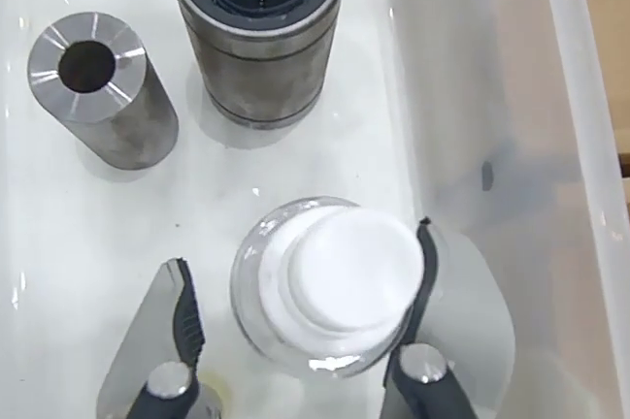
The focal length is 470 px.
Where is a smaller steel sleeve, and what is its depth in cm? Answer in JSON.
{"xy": [103, 95], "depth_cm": 14.5}
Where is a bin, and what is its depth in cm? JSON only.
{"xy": [582, 86], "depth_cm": 10.6}
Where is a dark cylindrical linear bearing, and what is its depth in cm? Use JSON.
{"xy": [257, 29], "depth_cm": 13.1}
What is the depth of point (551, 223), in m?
0.119
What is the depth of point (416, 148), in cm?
20.3
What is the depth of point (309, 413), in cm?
19.2
